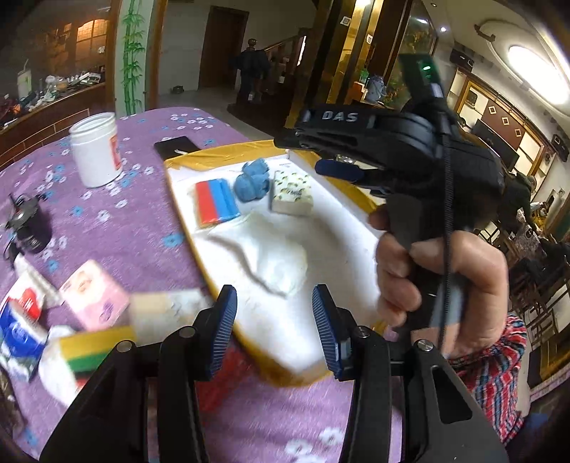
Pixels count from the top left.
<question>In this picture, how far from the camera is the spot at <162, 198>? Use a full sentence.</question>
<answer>Measured from the camera, the spot at <162, 198> is 11.0 in away.</answer>
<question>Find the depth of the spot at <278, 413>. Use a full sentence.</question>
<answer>In camera coordinates, the spot at <278, 413> has a depth of 5.2 in.</answer>
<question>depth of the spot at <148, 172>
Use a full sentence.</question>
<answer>Seen from the camera, the spot at <148, 172> lies at a depth of 12.4 in.</answer>
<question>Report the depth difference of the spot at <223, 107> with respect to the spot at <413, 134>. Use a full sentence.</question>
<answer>The distance from the camera to the spot at <223, 107> exceeds that to the spot at <413, 134> by 114.3 in.</answer>
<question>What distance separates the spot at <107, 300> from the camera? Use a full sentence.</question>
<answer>In camera coordinates, the spot at <107, 300> has a depth of 5.7 in.</answer>
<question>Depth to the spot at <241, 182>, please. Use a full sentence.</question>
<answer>In camera coordinates, the spot at <241, 182> has a depth of 11.3 in.</answer>
